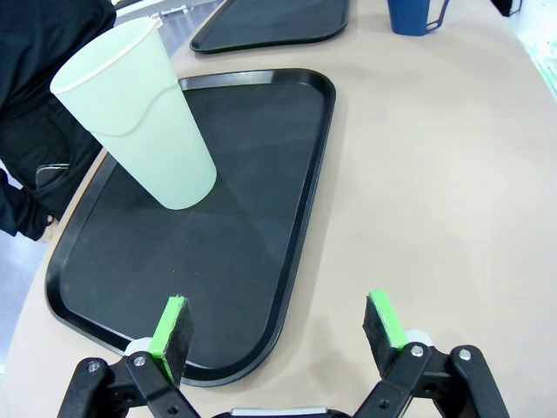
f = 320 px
the mint tumbler at (139,114) depth (inches): 7.5
pixel (267,44) depth (inches): 16.6
pixel (207,28) depth (inches): 20.1
pixel (481,187) depth (inches): 9.1
pixel (294,237) depth (inches): 9.6
pixel (135,260) depth (inches): 10.3
